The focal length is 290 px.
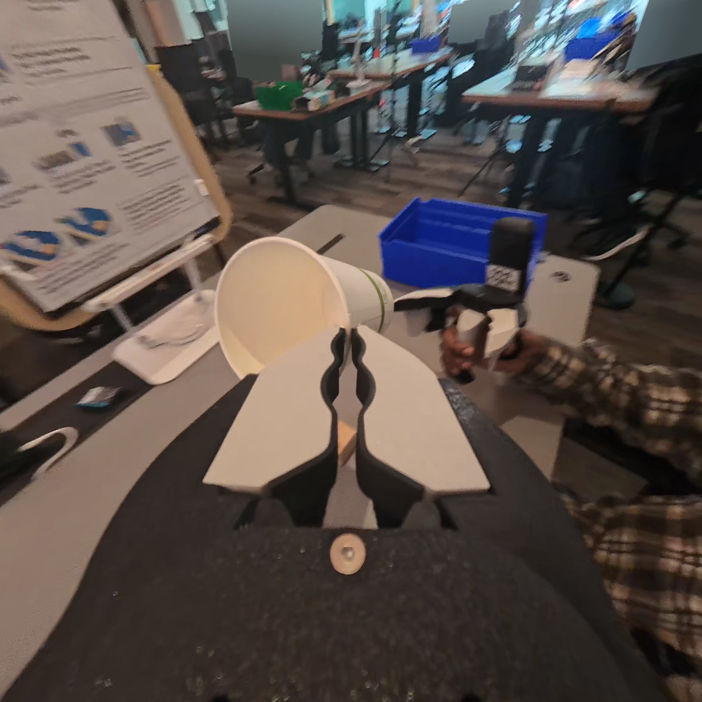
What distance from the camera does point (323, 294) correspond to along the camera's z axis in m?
0.17

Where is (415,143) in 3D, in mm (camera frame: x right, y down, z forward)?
(783, -2538, 3596)

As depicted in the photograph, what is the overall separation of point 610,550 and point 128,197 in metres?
0.77

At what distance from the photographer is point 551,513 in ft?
0.20

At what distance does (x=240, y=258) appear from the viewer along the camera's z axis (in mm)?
156

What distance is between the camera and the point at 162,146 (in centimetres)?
42.5

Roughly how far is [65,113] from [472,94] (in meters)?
1.71

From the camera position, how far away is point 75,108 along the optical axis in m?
0.34

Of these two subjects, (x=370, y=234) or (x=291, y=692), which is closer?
(x=291, y=692)

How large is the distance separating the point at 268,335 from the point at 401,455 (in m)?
0.13

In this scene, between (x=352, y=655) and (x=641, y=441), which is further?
(x=641, y=441)

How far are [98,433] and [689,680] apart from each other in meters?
0.71

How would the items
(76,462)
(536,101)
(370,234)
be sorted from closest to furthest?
1. (76,462)
2. (370,234)
3. (536,101)

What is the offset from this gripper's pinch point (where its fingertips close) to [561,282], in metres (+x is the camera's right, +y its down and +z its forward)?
(0.441, -0.133, 0.471)

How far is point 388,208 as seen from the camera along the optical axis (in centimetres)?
253.1

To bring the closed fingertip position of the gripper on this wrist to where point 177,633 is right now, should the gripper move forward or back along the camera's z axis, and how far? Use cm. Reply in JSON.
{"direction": "back", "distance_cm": 10.3}

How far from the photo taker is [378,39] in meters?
3.42

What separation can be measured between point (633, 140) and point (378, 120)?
3835 mm

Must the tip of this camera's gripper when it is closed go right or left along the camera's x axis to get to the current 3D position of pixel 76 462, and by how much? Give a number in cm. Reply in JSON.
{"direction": "left", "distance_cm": 39.0}

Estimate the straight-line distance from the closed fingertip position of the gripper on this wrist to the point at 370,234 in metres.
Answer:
0.72

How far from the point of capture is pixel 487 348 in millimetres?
266

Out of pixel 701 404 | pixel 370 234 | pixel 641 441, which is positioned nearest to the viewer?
pixel 701 404

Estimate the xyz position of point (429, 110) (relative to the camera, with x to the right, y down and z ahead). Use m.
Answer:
(1.082, -3.297, 4.045)

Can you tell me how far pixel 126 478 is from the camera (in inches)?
15.70

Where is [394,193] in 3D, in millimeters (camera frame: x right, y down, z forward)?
(401, -1455, 2728)

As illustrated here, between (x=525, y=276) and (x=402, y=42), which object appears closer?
(x=525, y=276)

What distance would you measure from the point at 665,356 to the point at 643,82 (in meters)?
1.22
